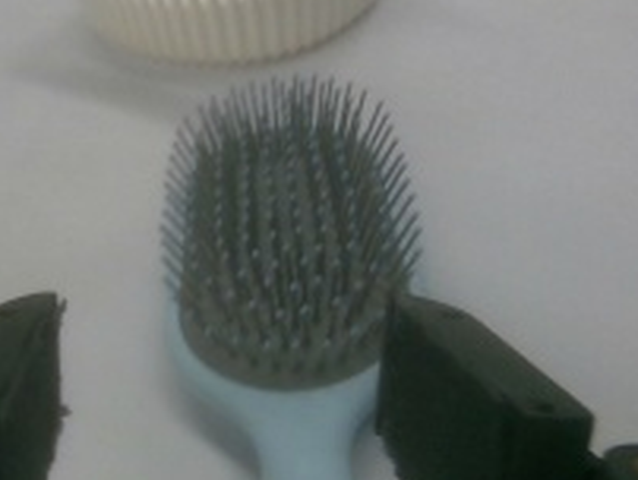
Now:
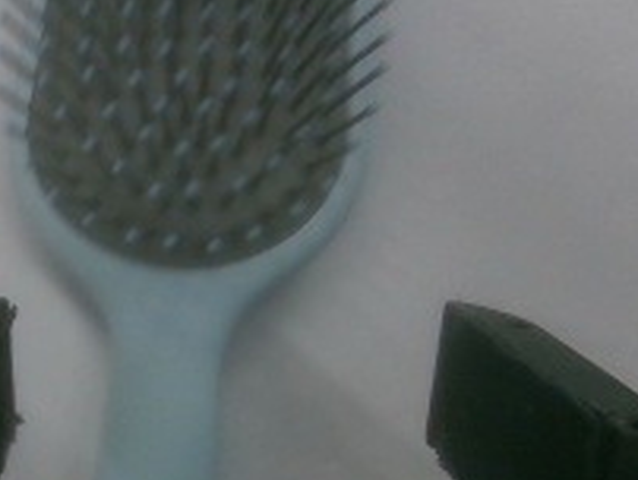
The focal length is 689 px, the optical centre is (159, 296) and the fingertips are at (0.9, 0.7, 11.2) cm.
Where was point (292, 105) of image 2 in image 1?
[362, 256]
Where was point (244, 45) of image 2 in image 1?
[323, 227]
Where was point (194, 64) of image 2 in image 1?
[291, 242]
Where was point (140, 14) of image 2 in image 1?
[251, 222]
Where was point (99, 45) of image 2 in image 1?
[229, 240]
